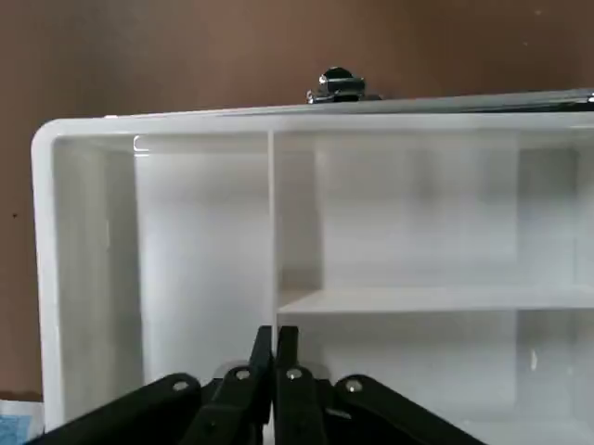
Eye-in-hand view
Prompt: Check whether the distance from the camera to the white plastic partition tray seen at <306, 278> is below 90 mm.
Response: nope

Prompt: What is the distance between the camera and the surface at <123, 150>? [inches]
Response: about 6 in

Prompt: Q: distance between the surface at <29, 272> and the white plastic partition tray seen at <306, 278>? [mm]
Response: about 240 mm

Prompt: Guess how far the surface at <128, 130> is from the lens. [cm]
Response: about 14 cm

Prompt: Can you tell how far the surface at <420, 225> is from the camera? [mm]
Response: about 165 mm

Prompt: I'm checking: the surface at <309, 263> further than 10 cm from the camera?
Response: yep

